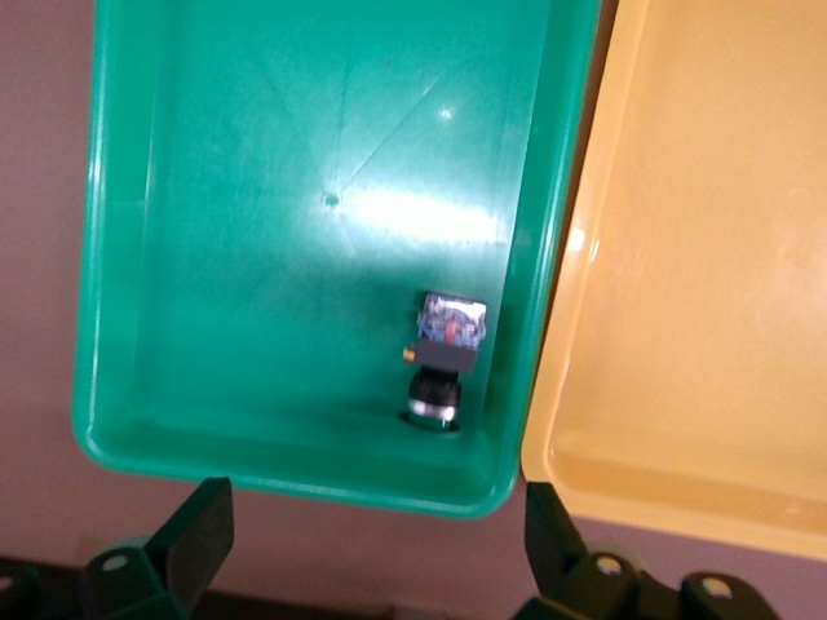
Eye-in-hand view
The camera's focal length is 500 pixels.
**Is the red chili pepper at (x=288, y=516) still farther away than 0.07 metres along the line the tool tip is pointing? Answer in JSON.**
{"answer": null}

